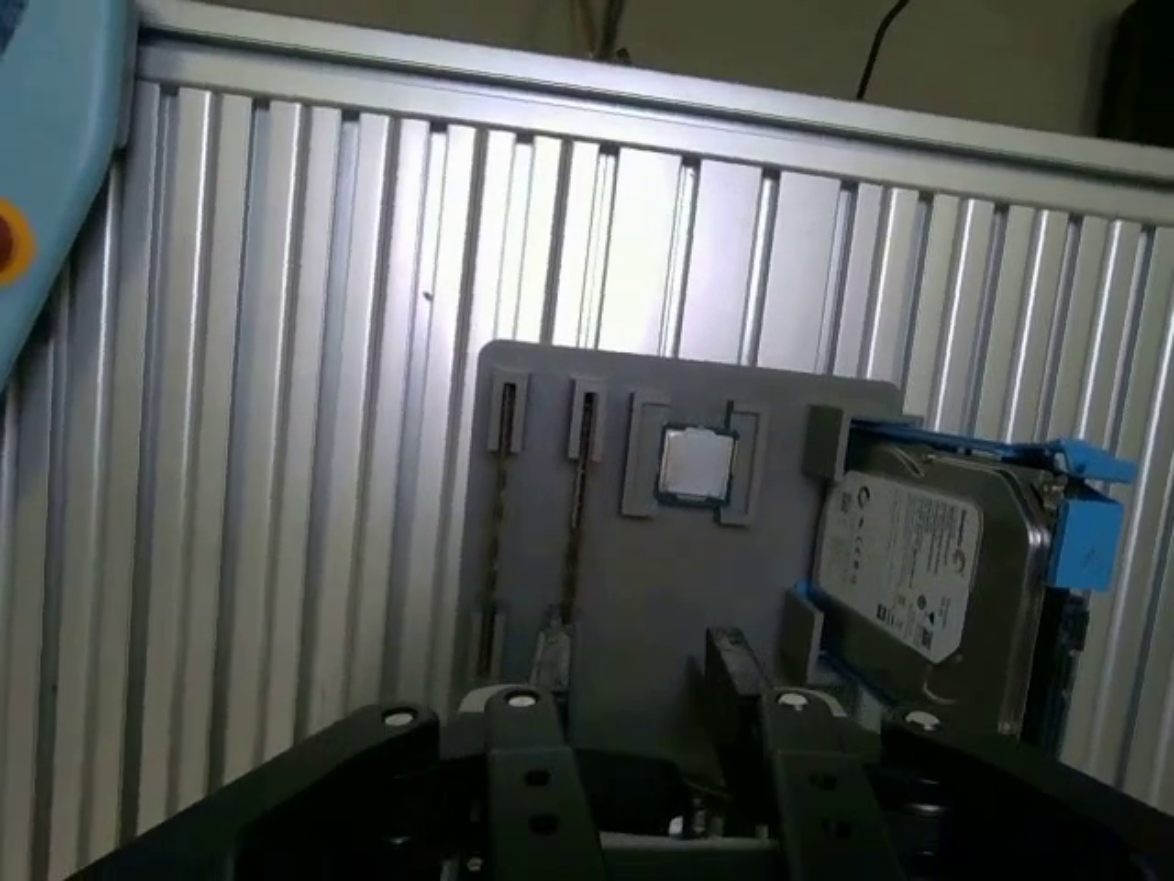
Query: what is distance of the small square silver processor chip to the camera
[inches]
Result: 13 inches
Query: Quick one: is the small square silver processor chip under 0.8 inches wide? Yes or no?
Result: no
